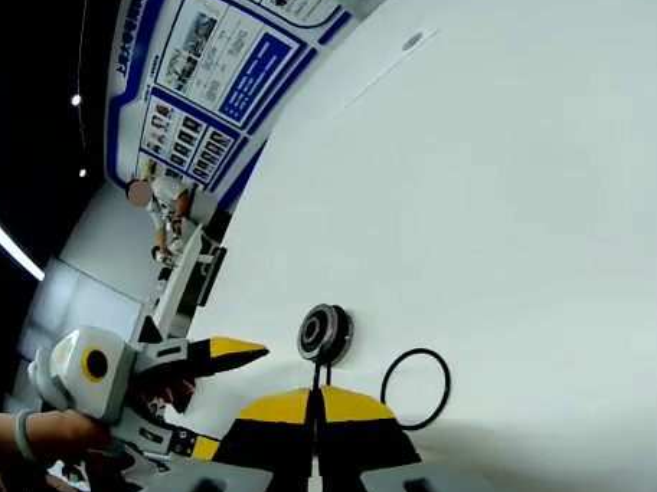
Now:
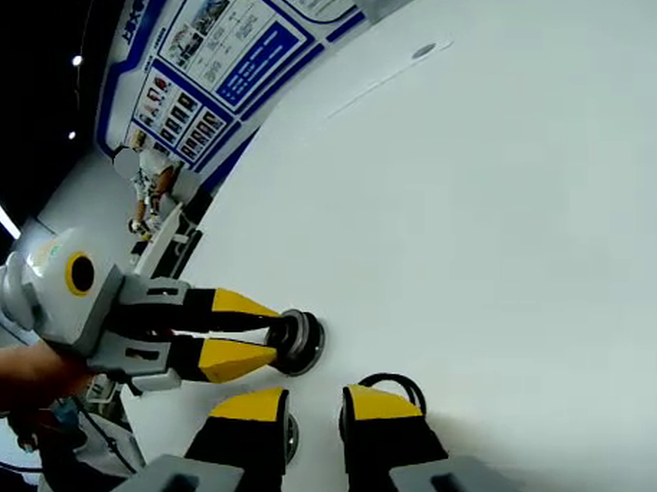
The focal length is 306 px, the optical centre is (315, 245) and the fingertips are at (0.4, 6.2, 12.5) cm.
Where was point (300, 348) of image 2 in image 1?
[331, 339]
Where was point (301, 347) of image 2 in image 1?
[332, 338]
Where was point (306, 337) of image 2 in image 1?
[336, 328]
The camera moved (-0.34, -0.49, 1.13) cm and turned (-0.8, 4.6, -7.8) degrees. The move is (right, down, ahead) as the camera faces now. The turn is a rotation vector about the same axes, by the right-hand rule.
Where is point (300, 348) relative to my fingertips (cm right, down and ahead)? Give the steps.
Match in image 1: (331, 339)
Lens distortion: too large to triangulate
Estimated depth ≈ 17.6 cm
Right of the camera ≈ -0.9 cm
Down from the camera ≈ 6.2 cm
Offset = (right, down, depth) − fingertips = (-0.9, 6.2, 17.6) − (0.4, 6.2, 12.5) = (-1.3, 0.0, 5.1) cm
Between the fingers? no
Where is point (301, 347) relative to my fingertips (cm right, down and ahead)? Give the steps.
Match in image 1: (332, 338)
Lens distortion: small
With the camera's turn undone = (332, 338) rotated by (0.8, -4.6, 7.8) degrees = (295, 333)
Disparity in y = 333 − 347 = -14 px
Pixels from centre = 333 − 245 = 88 px
Depth = (focal length × move down − pixels from centre × move ahead) ÷ disparity = (306 × (-0.49) − 88 × 1.13) ÷ (-14) = (-149.94 − 99.44) ÷ (-14) = -249.38 ÷ (-14) = 17.8 cm
Right of the camera ≈ -0.8 cm
Down from the camera ≈ 6.2 cm
Offset = (right, down, depth) − fingertips = (-0.8, 6.2, 17.8) − (0.4, 6.2, 12.5) = (-1.2, 0.0, 5.3) cm
Between the fingers? no
